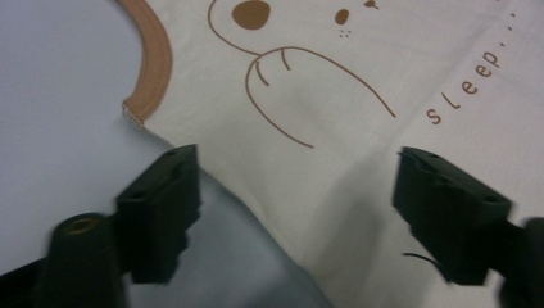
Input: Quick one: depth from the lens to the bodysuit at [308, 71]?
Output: 13.8cm
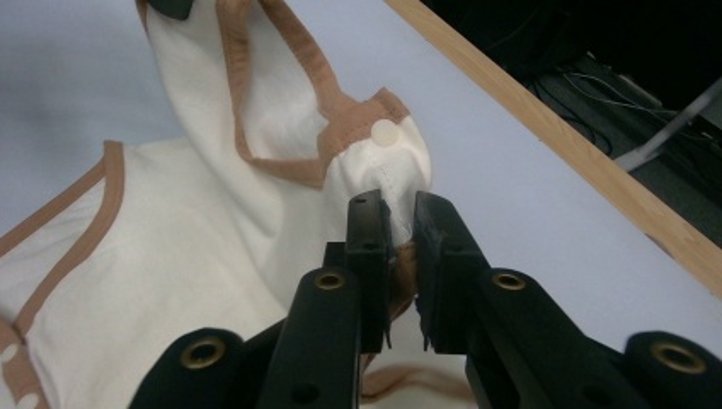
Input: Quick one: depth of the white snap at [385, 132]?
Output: 10.6cm
